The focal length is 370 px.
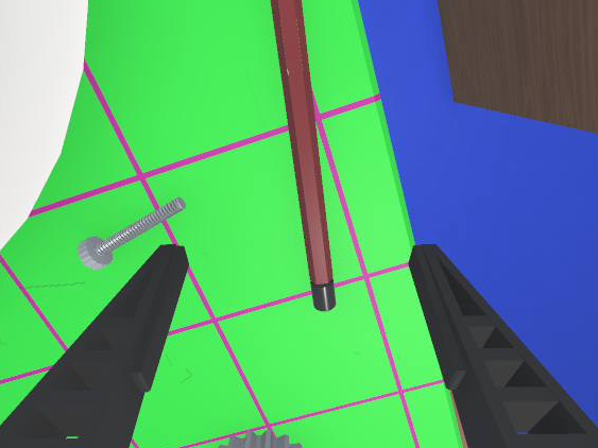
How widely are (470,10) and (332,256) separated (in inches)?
32.88

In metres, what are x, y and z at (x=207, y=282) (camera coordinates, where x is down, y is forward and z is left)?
(0.019, 0.120, 0.029)

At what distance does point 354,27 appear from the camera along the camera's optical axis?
9.1cm

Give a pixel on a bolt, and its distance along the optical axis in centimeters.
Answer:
(101,250), 10.7 centimeters

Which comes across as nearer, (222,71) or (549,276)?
(222,71)

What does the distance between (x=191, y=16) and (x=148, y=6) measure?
10mm

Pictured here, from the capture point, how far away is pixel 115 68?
0.094 meters

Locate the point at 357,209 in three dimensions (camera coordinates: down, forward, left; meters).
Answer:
(-0.004, 0.110, -0.018)

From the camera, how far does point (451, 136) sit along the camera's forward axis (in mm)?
1000

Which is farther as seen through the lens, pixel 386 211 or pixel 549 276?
pixel 549 276

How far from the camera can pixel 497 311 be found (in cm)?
123.3

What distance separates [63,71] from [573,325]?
1.589 meters

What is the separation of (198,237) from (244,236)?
0.047 ft

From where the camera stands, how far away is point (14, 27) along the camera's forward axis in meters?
0.078

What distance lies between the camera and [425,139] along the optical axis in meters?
1.003

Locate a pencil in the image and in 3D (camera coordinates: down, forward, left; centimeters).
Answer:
(302,124), at (-2.5, 9.3, -0.1)

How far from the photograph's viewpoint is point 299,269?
11.8 centimetres

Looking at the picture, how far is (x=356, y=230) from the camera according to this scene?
113 millimetres

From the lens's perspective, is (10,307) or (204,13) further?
(10,307)
